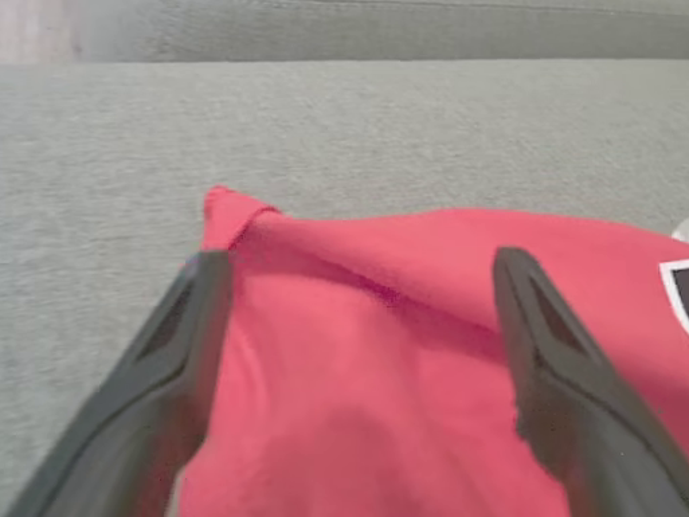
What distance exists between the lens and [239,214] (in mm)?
171

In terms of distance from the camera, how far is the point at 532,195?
0.246 m

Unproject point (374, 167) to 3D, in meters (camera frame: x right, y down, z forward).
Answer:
(0.011, -0.034, 0.244)

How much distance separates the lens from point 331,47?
435mm

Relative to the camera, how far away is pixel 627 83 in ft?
1.134

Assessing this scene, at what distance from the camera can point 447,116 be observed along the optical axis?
28.2 cm

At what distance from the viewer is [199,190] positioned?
8.56 inches

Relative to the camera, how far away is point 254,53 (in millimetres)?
421

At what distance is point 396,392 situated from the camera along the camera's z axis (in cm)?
14.6

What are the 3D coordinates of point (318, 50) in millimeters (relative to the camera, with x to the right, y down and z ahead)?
(-17, -140, 432)

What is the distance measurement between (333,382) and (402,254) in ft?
0.120

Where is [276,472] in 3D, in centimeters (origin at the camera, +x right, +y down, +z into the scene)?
(-1.4, 4.4, 13.8)

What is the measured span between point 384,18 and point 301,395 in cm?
35.6

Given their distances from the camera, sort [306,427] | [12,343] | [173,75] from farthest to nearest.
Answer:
1. [173,75]
2. [12,343]
3. [306,427]

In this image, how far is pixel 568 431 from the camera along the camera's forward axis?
79mm

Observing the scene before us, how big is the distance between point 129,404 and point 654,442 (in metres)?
0.059

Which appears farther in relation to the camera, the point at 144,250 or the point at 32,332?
the point at 144,250

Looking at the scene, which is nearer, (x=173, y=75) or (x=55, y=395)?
(x=55, y=395)

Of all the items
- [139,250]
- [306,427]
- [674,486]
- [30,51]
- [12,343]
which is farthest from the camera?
[30,51]

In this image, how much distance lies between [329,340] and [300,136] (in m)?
0.120

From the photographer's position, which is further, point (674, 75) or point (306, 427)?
point (674, 75)

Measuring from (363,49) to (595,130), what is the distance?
0.654ft
